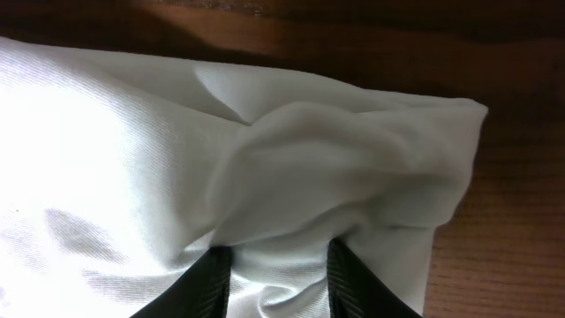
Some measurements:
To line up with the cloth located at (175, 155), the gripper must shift left.
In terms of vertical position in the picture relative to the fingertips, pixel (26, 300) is further down.
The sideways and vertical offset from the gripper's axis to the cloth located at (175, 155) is 31 mm left and 36 mm up.
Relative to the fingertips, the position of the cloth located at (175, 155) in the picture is higher.
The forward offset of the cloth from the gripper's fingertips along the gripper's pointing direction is 6 mm.
